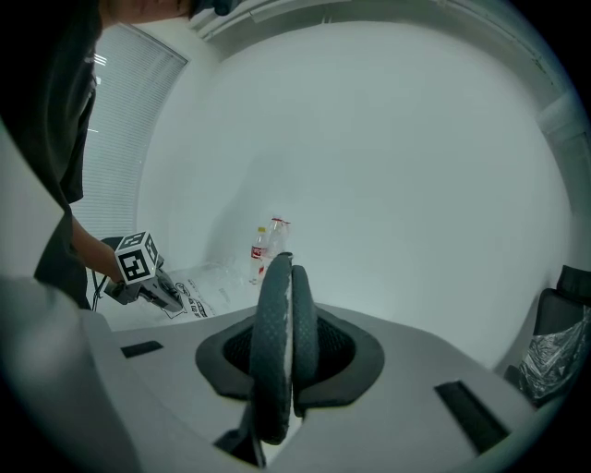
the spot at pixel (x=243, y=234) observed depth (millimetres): 599
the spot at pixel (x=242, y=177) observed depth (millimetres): 588
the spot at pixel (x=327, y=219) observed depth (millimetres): 479
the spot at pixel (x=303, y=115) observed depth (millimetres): 483
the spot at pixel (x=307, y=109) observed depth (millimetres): 476
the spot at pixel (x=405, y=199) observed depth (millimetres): 382
